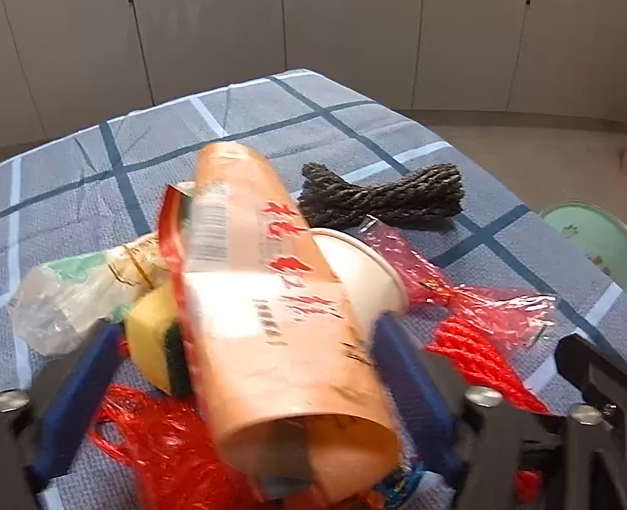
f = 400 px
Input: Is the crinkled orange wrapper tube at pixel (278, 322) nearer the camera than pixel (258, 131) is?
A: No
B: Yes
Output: B
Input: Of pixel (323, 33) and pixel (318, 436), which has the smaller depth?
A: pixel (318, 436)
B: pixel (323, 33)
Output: A
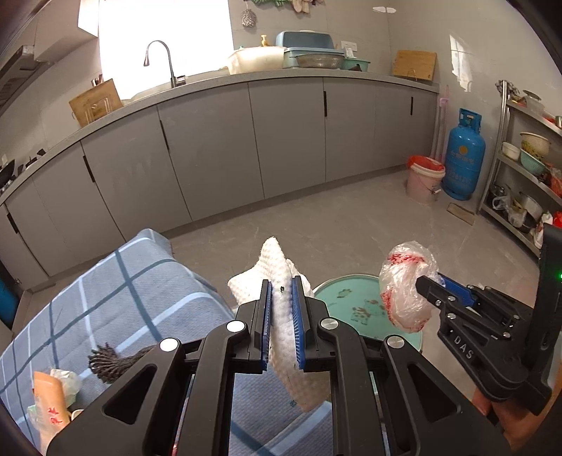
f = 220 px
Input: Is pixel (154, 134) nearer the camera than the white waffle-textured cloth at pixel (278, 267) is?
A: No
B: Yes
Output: A
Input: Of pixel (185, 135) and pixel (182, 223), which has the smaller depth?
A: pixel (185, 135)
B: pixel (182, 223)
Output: A
